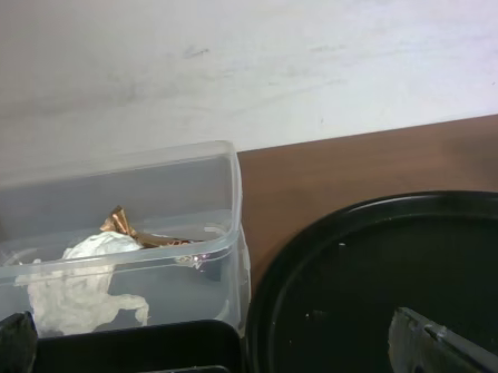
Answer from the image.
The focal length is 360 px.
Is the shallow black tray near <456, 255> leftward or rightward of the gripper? My answer: right.
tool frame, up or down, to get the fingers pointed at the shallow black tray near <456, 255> You'd move down.
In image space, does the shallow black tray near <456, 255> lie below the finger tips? No.
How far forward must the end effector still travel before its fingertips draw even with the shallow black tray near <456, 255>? Approx. 8.0 inches.
